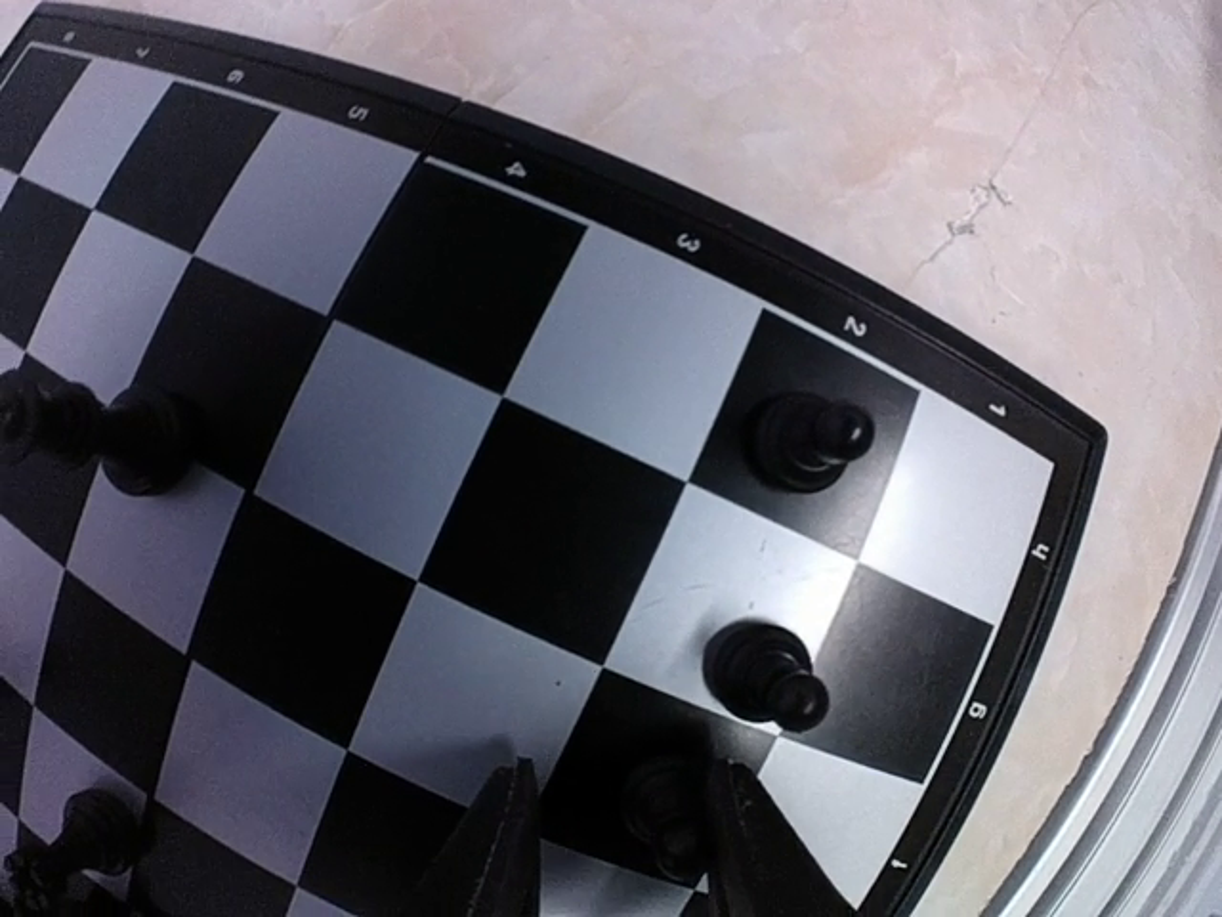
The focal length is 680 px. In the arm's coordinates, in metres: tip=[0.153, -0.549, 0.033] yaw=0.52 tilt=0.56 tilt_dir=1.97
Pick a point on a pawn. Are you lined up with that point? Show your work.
Pawn: pixel (757, 663)
Going straight down, the gripper lands at: (620, 790)
Offset right in the image ≈ 0.020 m
Offset up in the image ≈ 0.019 m
Image right, in the arm's axes = (cos(yaw), sin(yaw)) = (cos(0.52), sin(0.52)) = (0.868, 0.497)
Image up, in the arm's axes = (-sin(yaw), cos(yaw)) = (-0.497, 0.868)
Move = offset right × image right + offset up × image up = 0.020 × (0.868, 0.497) + 0.019 × (-0.497, 0.868) = (0.008, 0.026) m
Target = tip + move = (0.153, -0.549) + (0.008, 0.026) = (0.161, -0.523) m
Distance to move = √(0.008² + 0.026²) = 0.027 m
Lined up (within 0.02 m)? 0.027 ≥ 0.02, so no
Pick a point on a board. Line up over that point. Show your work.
Board: pixel (478, 352)
Going straight down, the gripper lands at: (620, 790)
Offset right in the image ≈ -0.021 m
Offset up in the image ≈ 0.068 m
Image right, in the arm's axes = (cos(yaw), sin(yaw)) = (cos(0.52), sin(0.52)) = (0.868, 0.497)
Image up, in the arm's axes = (-sin(yaw), cos(yaw)) = (-0.497, 0.868)
Move = offset right × image right + offset up × image up = -0.021 × (0.868, 0.497) + 0.068 × (-0.497, 0.868) = (-0.052, 0.049) m
Target = tip + move = (0.153, -0.549) + (-0.052, 0.049) = (0.101, -0.500) m
Distance to move = √((-0.052)² + 0.049²) = 0.071 m
Lined up before moving (within 0.02 m)? 0.071 ≥ 0.02, so no
